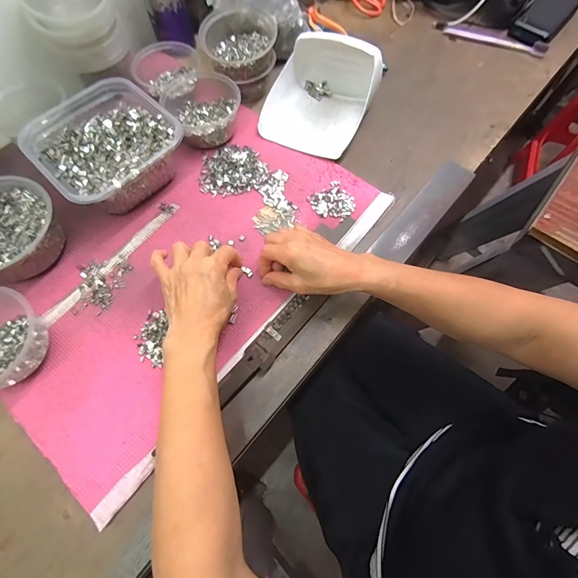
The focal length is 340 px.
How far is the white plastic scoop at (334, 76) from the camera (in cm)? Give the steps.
Endpoints: (348, 35), (293, 149)
Physical size ~ 19.7 cm
Apparent size = sqrt((348 - 293)**2 + (149 - 35)**2) = 127 px
Distance from the camera = focal length * physical size / apparent size = 340 * 19.7 / 127 = 52.7 cm
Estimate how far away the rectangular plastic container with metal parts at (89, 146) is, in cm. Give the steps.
Endpoints: (65, 100), (152, 195)
Physical size ~ 18.4 cm
Apparent size = sqrt((152 - 65)**2 + (195 - 100)**2) = 129 px
Distance from the camera = focal length * physical size / apparent size = 340 * 18.4 / 129 = 48.5 cm
